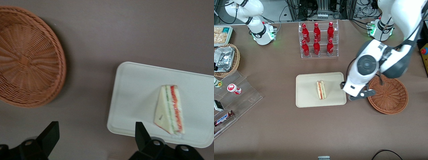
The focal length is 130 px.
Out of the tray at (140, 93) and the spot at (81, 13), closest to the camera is the spot at (81, 13).
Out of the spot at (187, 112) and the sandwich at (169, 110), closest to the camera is the sandwich at (169, 110).
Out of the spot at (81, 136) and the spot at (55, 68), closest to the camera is the spot at (55, 68).
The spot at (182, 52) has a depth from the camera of 38.2 centimetres.
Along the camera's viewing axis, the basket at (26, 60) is 41.3 centimetres out.
